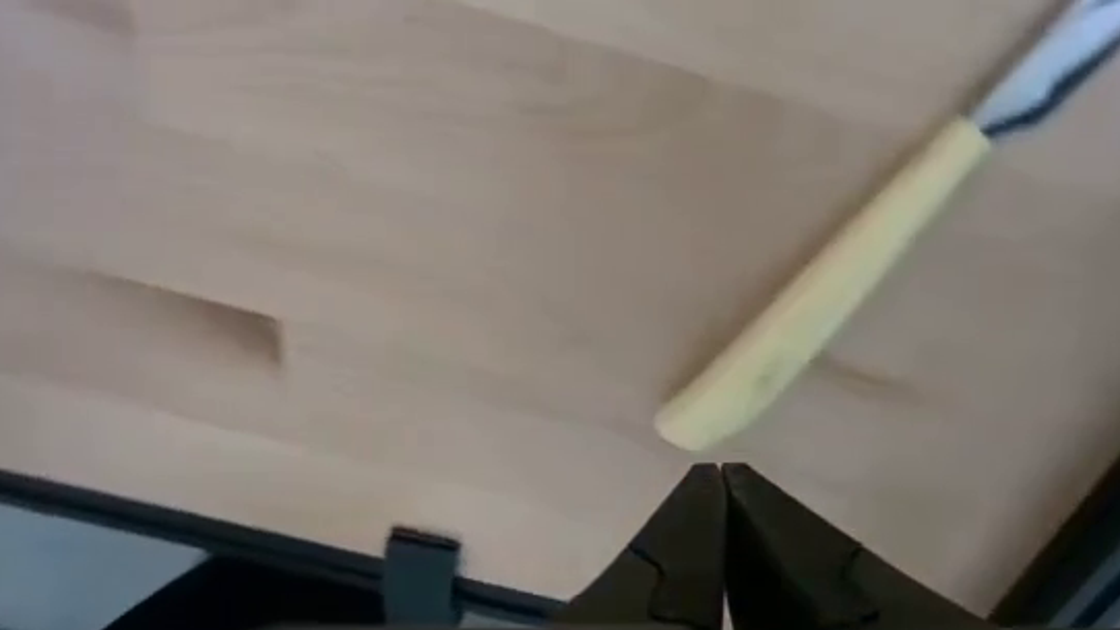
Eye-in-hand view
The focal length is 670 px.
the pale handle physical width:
1.8 cm
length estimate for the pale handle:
11.7 cm
